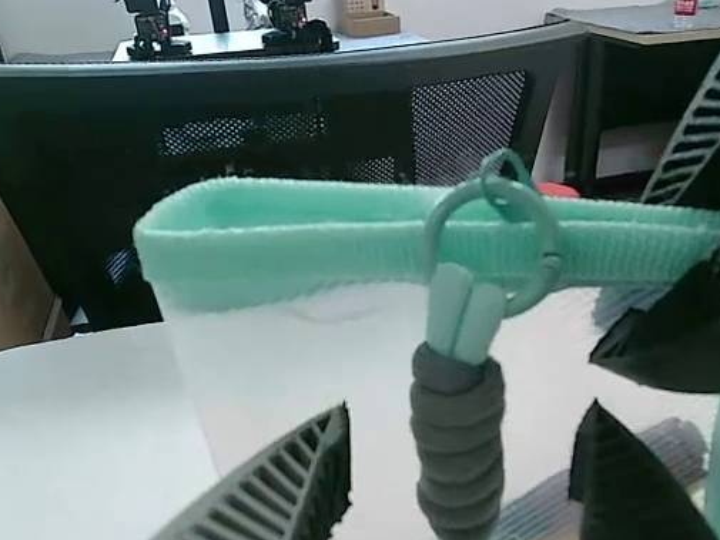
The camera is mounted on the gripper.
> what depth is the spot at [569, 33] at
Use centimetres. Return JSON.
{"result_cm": 57.9}
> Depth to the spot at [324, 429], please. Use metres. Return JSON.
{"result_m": 0.122}
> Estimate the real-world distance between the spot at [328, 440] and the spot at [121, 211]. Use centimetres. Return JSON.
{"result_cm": 56.3}
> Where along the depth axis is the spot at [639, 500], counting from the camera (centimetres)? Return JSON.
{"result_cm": 9.7}
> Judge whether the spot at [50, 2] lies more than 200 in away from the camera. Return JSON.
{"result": false}
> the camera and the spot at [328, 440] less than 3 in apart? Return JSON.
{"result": false}
